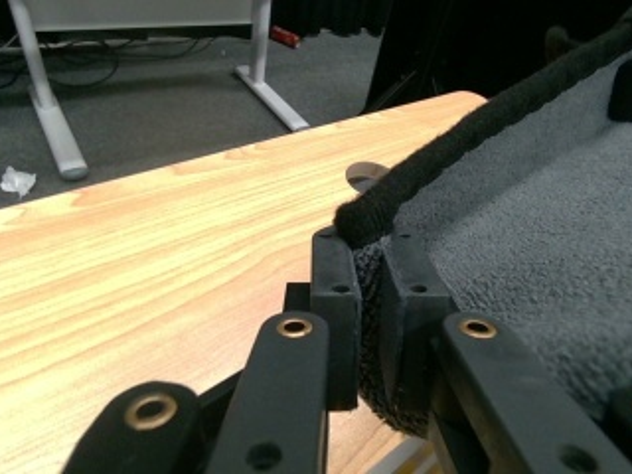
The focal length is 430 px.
Measured in 3D, the distance from the thick rolled black hem at (492, 119) to the surface at (14, 255) is 10.7 inches.
distance from the surface at (99, 93) to the surface at (360, 168) is roughly 55.8 inches
The thick rolled black hem at (492, 119) lies at roughly 5.0 inches from the camera.
The surface at (14, 255) sits 10.1 inches from the camera.
The depth of the surface at (478, 354) is 2.5 inches.
As the crow flies, the surface at (326, 36) to the surface at (172, 83) is 41.2 inches.
The scene depth at the surface at (99, 93) is 58.2 inches.
In this image, the depth of the surface at (172, 83) is roughly 63.2 inches.
